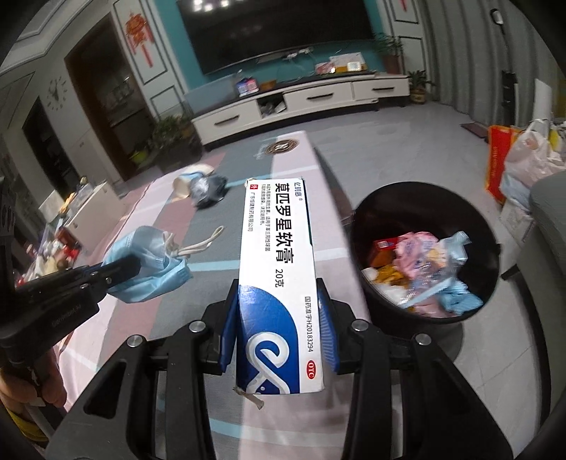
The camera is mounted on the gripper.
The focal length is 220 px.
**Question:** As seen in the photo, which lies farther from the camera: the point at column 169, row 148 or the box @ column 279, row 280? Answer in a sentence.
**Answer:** Between the box @ column 279, row 280 and the point at column 169, row 148, the one that lies farther from the camera is the point at column 169, row 148.

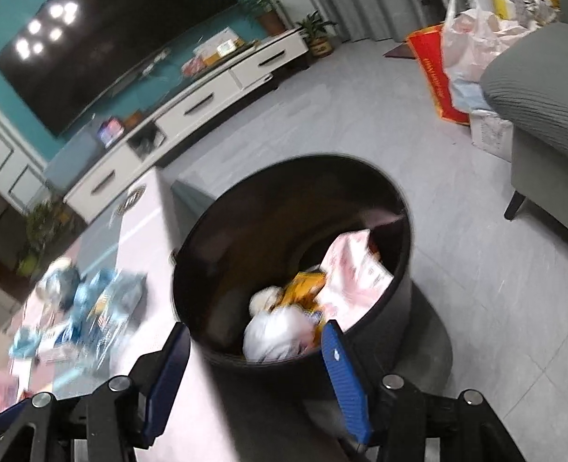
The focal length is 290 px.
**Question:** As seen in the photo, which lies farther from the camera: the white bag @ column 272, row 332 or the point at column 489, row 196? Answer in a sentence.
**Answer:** Between the point at column 489, row 196 and the white bag @ column 272, row 332, the one that lies farther from the camera is the point at column 489, row 196.

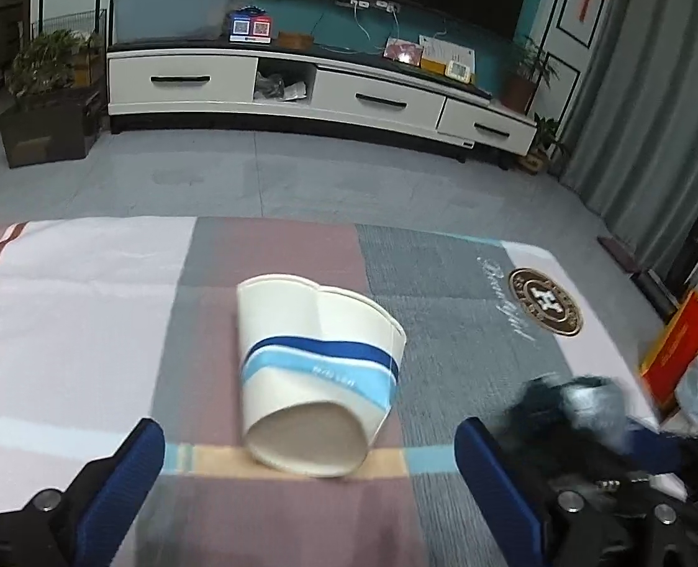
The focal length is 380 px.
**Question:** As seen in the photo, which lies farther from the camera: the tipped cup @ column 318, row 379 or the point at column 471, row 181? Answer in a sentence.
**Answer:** Between the point at column 471, row 181 and the tipped cup @ column 318, row 379, the one that lies farther from the camera is the point at column 471, row 181.

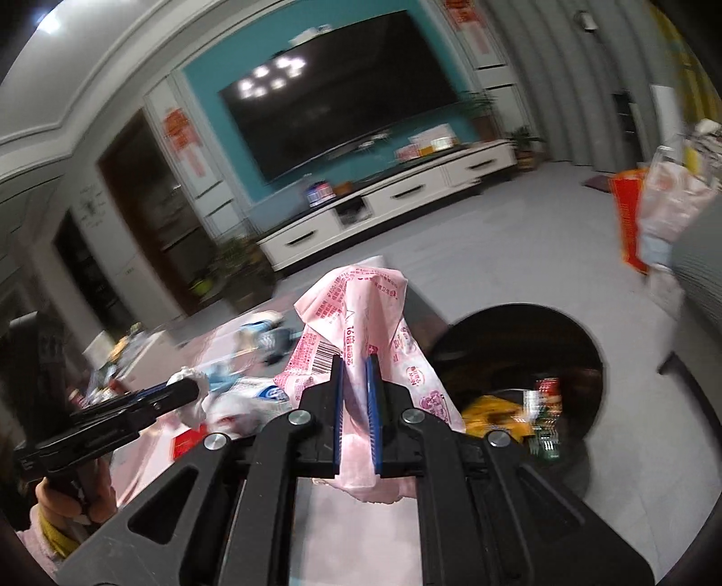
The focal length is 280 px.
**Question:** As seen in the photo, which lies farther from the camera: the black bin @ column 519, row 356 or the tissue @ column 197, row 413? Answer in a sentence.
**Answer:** Between the tissue @ column 197, row 413 and the black bin @ column 519, row 356, the one that lies farther from the camera is the black bin.

